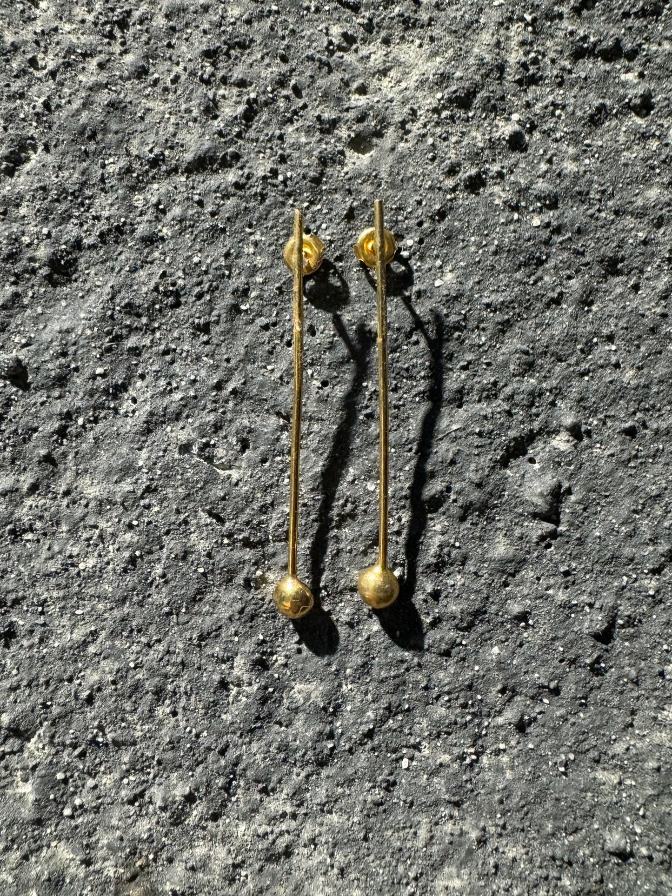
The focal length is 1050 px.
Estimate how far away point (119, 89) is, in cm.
14.1
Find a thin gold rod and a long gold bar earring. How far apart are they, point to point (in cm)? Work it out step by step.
Thin gold rod: at (380, 256), depth ≈ 12.8 cm
Long gold bar earring: at (302, 266), depth ≈ 13.0 cm
Gap in the image plane ≈ 1.0 cm
Depth gap = 13.0 - 12.8 = 0.2 cm
Straight-line distance = √(gap in the image plane² + depth gap²) = √(1.0² + 0.2²) = 1.0 cm
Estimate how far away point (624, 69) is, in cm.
13.5
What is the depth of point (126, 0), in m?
0.141
